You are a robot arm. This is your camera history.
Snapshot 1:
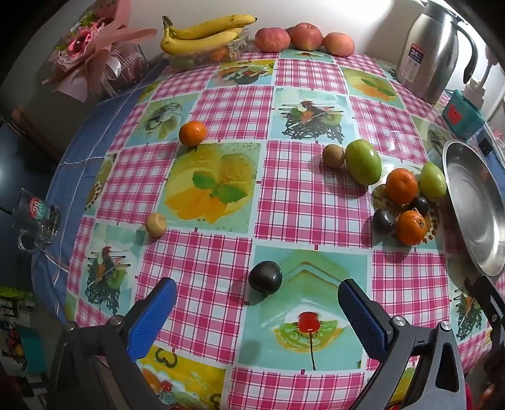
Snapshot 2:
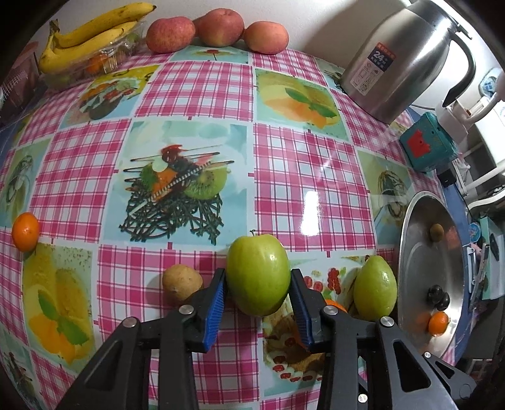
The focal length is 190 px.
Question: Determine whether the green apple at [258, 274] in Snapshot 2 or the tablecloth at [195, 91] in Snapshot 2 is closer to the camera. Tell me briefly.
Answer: The green apple, it seems.

